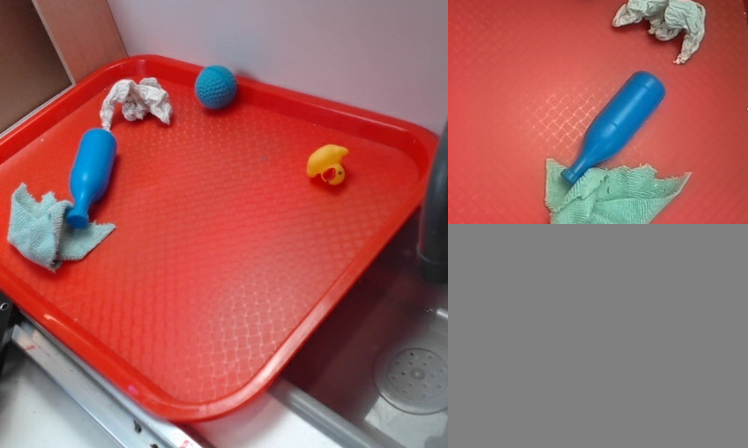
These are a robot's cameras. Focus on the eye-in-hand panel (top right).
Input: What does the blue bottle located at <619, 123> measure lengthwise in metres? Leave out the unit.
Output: 0.122
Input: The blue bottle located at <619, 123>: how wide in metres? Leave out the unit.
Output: 0.035
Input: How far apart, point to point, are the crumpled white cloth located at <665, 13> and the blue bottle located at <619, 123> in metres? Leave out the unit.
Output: 0.113
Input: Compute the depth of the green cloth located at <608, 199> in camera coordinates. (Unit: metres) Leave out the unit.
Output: 0.298
